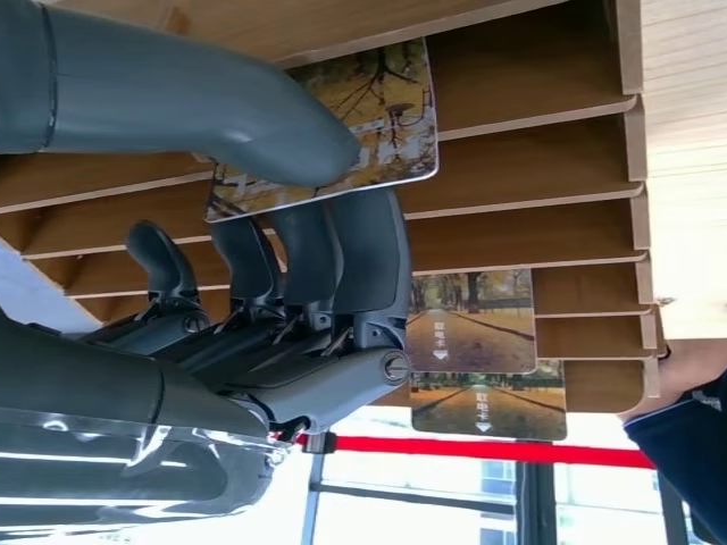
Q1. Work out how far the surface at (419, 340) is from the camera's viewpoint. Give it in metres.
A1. 0.243 metres

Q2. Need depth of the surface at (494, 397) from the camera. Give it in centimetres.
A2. 28.3 centimetres

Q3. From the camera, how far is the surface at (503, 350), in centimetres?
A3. 23.7 centimetres

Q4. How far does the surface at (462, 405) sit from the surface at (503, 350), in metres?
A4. 0.061 metres

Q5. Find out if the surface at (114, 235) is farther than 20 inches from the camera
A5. nope

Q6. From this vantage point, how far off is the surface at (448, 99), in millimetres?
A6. 168 millimetres

